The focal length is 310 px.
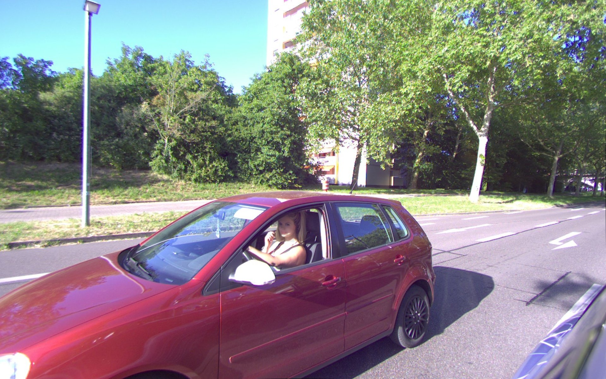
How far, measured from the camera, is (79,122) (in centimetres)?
1875

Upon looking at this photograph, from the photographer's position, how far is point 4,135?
55.2 feet

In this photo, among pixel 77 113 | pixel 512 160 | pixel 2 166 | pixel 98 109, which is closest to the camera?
pixel 2 166

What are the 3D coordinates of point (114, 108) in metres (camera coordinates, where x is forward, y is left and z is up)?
(21.26, 12.52, 5.05)

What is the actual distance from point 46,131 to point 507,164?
181 ft

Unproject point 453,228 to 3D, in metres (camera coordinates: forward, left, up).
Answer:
(11.36, -5.61, -1.50)

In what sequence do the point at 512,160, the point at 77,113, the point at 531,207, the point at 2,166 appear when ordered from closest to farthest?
1. the point at 2,166
2. the point at 77,113
3. the point at 531,207
4. the point at 512,160

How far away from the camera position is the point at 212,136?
69.0 ft

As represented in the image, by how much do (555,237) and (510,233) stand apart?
1201mm

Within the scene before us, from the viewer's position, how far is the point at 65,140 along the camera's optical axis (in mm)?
17813

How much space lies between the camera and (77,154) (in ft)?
59.9

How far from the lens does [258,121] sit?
920 inches

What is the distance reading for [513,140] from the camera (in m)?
42.3

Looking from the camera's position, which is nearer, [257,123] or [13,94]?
[13,94]

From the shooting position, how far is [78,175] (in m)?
16.9

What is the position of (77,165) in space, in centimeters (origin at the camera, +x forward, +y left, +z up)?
(1780, 1259, 111)

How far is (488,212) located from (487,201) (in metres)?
4.79

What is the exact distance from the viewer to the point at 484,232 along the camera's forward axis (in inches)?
414

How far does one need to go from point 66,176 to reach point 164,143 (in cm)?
531

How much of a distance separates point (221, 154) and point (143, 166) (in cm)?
512

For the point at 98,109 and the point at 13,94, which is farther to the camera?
the point at 98,109

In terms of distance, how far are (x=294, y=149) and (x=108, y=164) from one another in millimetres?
12205

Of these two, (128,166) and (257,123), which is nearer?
(128,166)
